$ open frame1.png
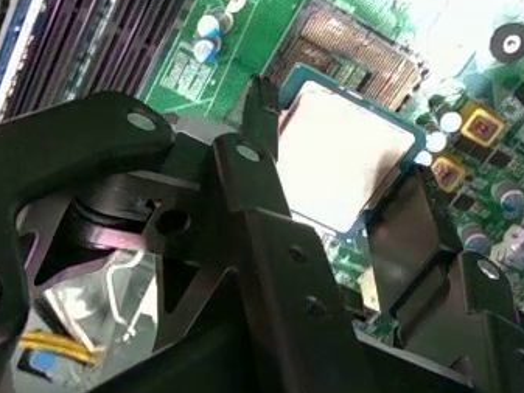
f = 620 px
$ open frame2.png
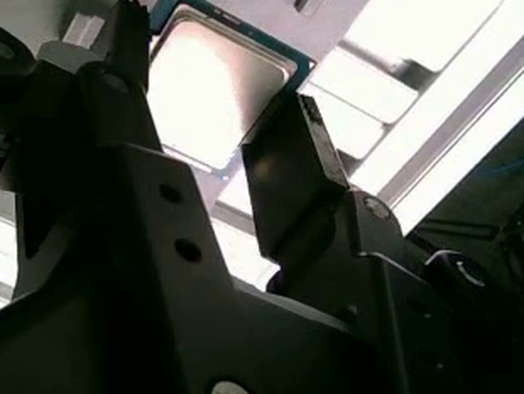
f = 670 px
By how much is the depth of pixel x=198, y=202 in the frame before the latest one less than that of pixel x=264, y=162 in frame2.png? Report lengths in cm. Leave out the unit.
4.9
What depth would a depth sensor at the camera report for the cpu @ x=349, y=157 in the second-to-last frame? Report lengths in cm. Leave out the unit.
14.8
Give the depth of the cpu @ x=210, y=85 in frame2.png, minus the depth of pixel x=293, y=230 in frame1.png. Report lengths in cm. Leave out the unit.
5.4
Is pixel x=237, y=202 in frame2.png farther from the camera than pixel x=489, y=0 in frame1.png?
Yes.
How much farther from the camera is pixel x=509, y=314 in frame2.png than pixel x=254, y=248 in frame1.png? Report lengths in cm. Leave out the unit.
3.1
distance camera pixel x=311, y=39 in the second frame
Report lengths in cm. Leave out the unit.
20.7
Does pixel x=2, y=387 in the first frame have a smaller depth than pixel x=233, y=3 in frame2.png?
Yes.
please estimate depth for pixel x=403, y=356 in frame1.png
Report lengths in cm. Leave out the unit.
9.1
